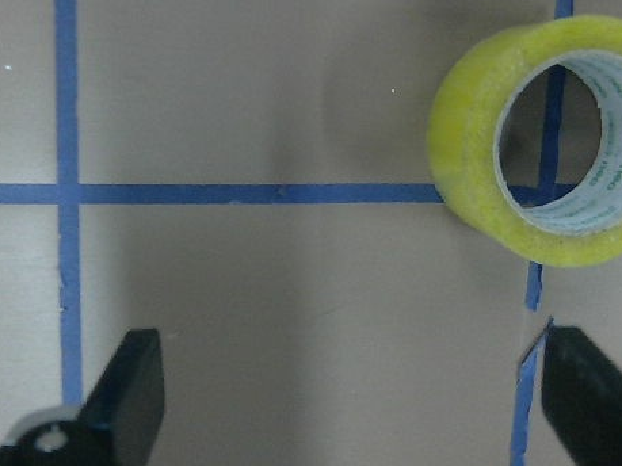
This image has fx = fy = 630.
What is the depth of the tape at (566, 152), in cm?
28.3
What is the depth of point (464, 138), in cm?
27.2
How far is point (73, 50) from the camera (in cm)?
29.1
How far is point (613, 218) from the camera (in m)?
0.30
